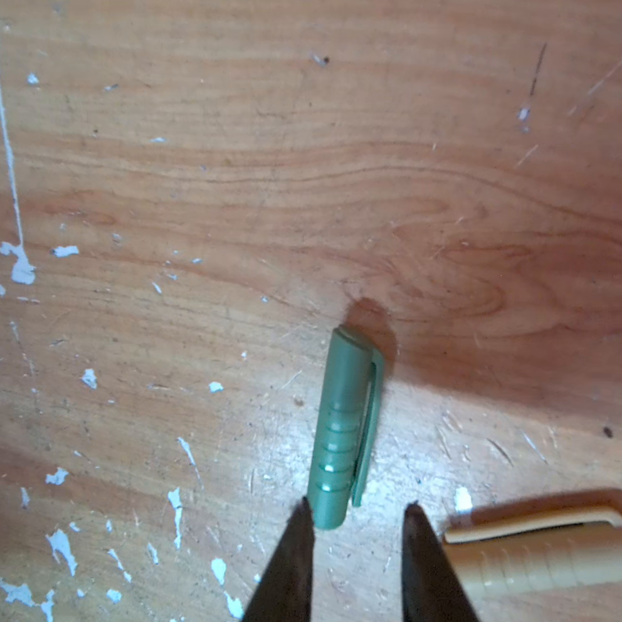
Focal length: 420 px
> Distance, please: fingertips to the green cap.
3.0 centimeters
